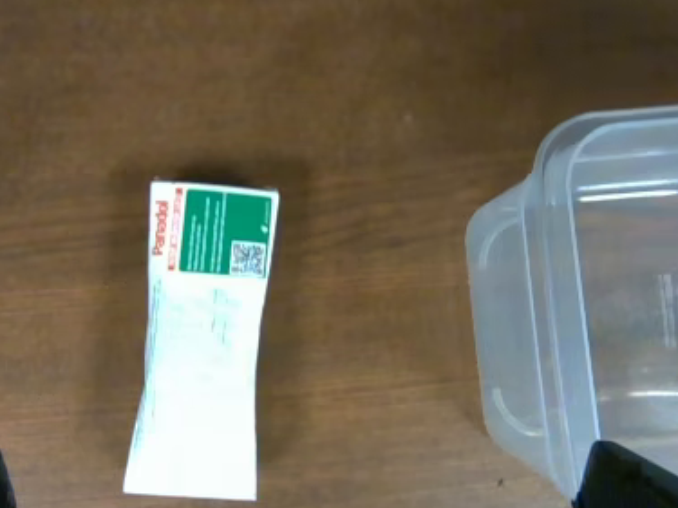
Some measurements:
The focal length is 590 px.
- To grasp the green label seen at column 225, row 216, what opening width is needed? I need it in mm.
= 34
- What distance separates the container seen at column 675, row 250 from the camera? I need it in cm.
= 27.5
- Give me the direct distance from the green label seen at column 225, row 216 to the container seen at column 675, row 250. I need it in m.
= 0.211
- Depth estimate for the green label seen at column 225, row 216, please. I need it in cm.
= 23.2
